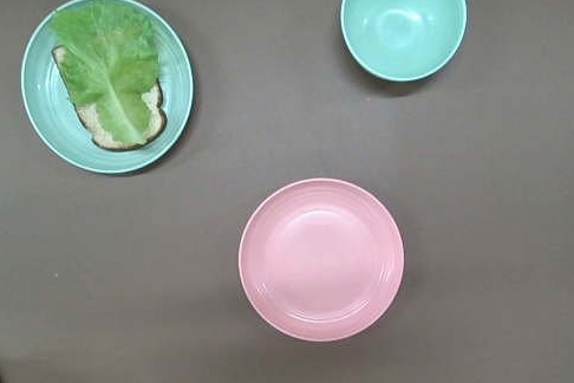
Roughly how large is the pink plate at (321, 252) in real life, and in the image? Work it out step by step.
Real span ≈ 19.8 cm
Edges: (239, 260), (403, 260)
Span in the image = 403 - 239 = 164 px
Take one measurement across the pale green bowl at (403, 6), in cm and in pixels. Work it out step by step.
Real span ≈ 13.5 cm
Edges: (341, 20), (465, 20)
Span in the image = 465 - 341 = 124 px
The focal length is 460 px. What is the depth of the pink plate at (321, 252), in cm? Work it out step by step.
Distance from the camera = focal length · real span / span in the image = 460 · 19.8 / 164 = 55.5 cm
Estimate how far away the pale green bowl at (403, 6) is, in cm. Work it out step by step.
Distance from the camera = focal length · real span / span in the image = 460 · 13.5 / 124 = 50.1 cm
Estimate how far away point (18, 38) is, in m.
0.541
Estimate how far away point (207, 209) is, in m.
0.567
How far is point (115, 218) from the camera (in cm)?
56.8
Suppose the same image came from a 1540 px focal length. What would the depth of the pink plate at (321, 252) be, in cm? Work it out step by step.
Distance from the camera = focal length · real span / span in the image = 1540 · 19.8 / 164 = 185.9 cm
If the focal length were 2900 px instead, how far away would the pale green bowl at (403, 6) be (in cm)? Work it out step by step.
Distance from the camera = focal length · real span / span in the image = 2900 · 13.5 / 124 = 315.7 cm
